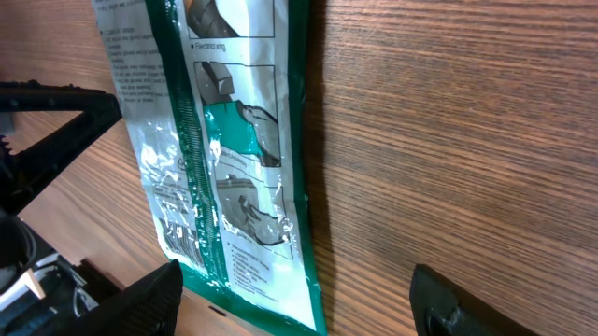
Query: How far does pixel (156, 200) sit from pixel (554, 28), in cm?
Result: roughly 20.2 cm
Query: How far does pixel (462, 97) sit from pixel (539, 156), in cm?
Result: roughly 2.7 cm
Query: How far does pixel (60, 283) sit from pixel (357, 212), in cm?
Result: roughly 253.5 cm
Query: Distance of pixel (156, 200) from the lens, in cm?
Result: roughly 19.3 cm
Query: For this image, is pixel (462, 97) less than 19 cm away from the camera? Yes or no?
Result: yes
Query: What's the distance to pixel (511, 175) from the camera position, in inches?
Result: roughly 3.6 in
